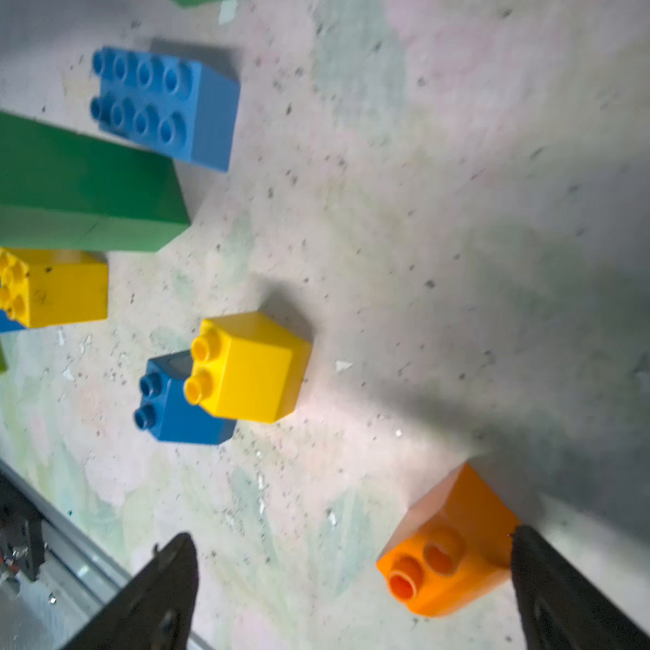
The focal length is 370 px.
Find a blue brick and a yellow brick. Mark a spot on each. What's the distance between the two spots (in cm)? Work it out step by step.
Blue brick: at (168, 102), depth ~ 14.1 cm
Yellow brick: at (251, 357), depth ~ 13.3 cm
Offset in the image plane ~ 9.8 cm
Depth offset = 14.1 - 13.3 = 0.8 cm
Distance = sqrt(offset in the image plane**2 + depth offset**2) = sqrt(9.8**2 + 0.8**2) = 9.8 cm
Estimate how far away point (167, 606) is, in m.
0.079
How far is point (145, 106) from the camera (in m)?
0.148
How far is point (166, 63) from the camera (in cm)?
13.9
